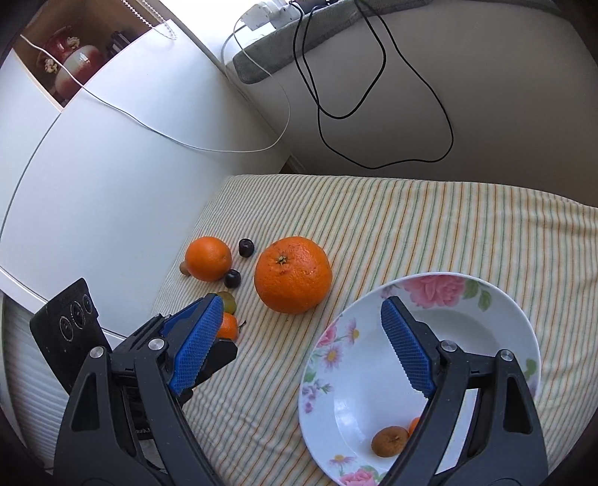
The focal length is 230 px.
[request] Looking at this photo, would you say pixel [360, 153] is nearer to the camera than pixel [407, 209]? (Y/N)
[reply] N
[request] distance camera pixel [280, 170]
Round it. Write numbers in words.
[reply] sixty-one centimetres
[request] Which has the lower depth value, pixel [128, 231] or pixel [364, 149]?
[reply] pixel [128, 231]
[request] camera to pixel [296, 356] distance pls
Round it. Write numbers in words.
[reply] twenty centimetres
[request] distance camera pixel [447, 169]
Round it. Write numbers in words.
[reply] thirty-eight centimetres
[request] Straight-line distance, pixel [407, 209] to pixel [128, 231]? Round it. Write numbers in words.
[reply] forty-six centimetres
